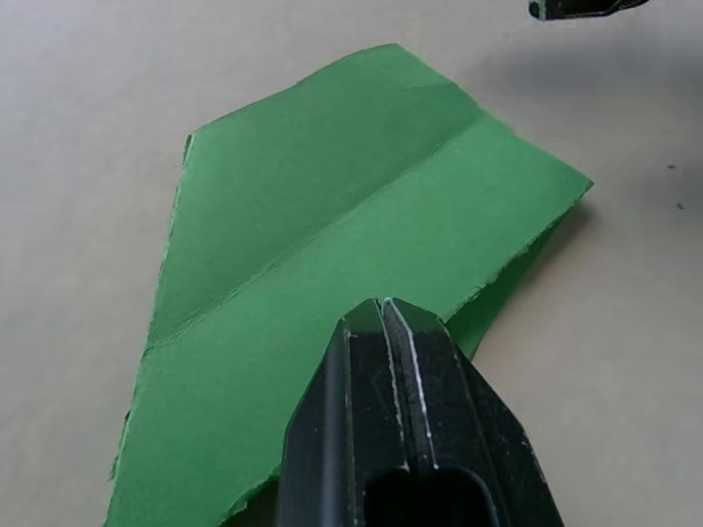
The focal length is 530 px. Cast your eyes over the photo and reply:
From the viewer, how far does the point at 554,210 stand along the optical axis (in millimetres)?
129

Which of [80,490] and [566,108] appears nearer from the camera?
[80,490]

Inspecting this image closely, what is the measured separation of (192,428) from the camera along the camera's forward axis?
88mm

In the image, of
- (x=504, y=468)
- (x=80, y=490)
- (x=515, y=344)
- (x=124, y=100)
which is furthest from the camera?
(x=124, y=100)

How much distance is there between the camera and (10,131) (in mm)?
131

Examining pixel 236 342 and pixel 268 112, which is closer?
pixel 236 342

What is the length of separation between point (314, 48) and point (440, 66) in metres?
0.040

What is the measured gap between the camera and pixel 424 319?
0.086 meters

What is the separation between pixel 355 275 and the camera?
11.3cm

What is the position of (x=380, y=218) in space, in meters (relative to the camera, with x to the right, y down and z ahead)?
(0.007, -0.010, 0.123)

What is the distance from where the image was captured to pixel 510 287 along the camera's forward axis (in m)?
0.117

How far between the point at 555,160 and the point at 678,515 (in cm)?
8.7

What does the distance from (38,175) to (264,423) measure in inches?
3.38

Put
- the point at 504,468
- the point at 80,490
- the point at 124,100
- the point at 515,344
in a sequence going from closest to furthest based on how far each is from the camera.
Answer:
the point at 504,468
the point at 80,490
the point at 515,344
the point at 124,100

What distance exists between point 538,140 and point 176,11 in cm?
11.9

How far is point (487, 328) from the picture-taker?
112 mm

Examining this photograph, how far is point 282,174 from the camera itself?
0.417 feet

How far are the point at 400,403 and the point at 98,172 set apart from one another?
4.00 inches

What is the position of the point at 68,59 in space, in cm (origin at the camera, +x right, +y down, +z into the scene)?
(-8.1, -5.8, 14.9)

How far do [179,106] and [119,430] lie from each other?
91 mm

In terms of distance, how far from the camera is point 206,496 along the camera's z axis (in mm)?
81

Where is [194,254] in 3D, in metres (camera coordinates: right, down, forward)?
(-0.034, -0.002, 0.112)

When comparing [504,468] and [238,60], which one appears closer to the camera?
[504,468]
